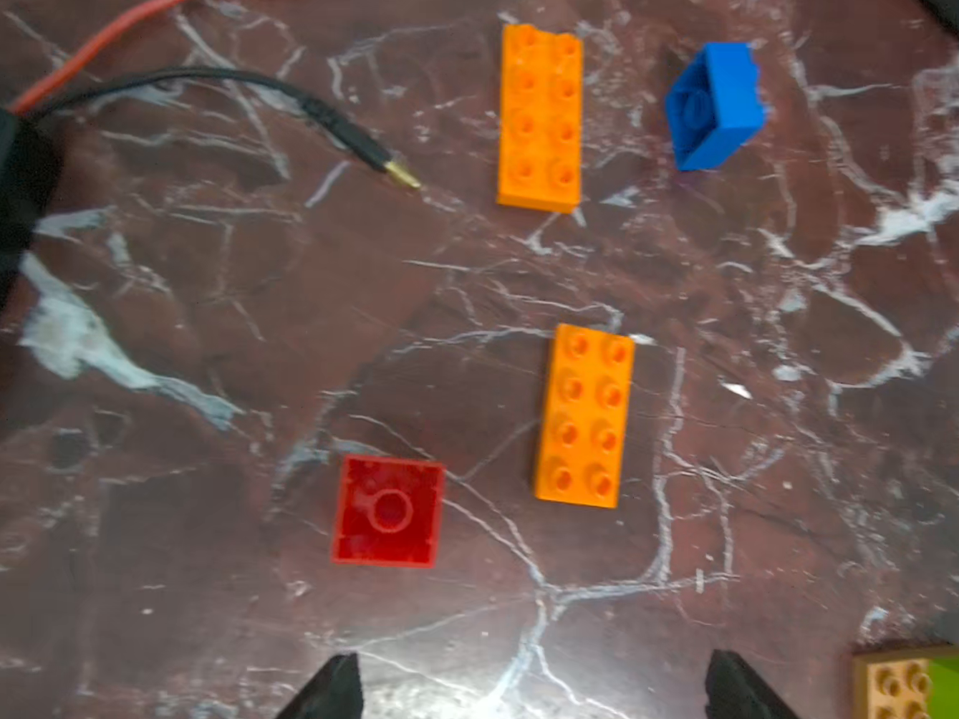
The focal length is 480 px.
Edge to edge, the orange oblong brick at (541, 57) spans 1.3in.
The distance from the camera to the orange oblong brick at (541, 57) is 7.4in.
